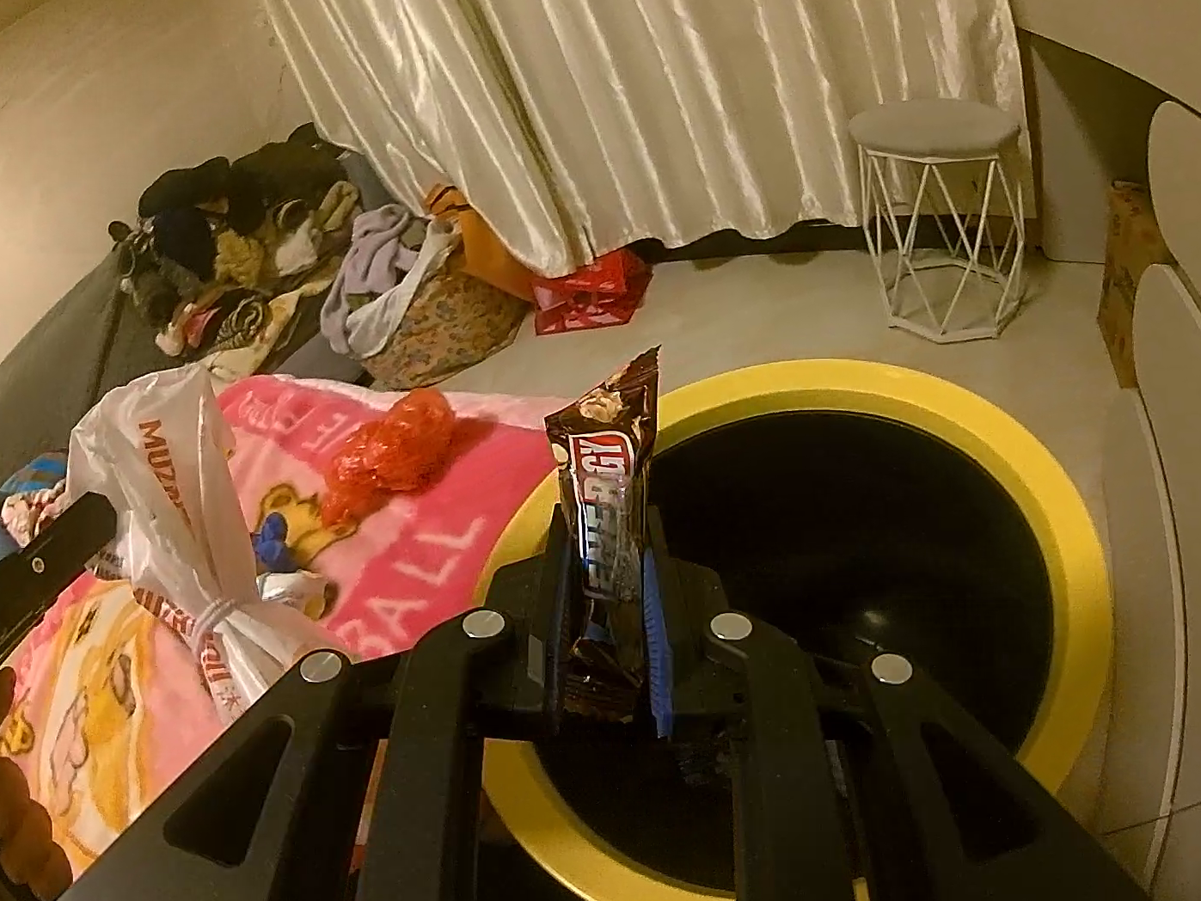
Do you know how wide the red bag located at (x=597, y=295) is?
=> 19 cm wide.
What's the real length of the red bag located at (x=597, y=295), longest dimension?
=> Somewhere around 35 cm.
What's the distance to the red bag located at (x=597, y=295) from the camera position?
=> Estimated at 153 cm.
